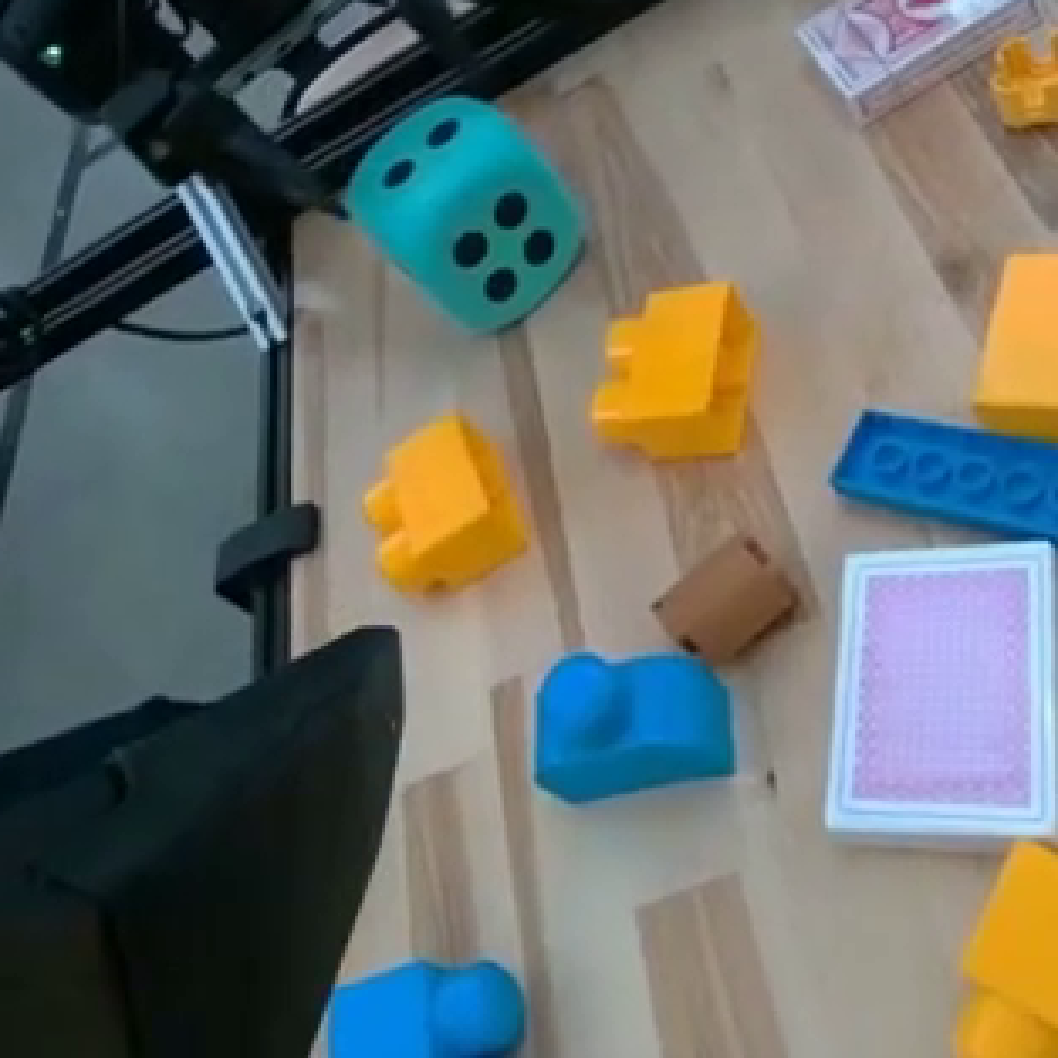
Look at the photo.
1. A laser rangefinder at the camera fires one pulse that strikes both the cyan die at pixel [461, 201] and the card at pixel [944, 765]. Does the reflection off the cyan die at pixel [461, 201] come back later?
Yes
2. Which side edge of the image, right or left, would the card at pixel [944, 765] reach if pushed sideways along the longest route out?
Left
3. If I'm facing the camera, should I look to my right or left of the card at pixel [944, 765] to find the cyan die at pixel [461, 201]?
Right
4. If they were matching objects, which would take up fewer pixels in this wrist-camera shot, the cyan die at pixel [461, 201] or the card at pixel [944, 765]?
The cyan die
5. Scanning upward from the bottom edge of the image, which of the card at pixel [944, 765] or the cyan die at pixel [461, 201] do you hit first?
The card
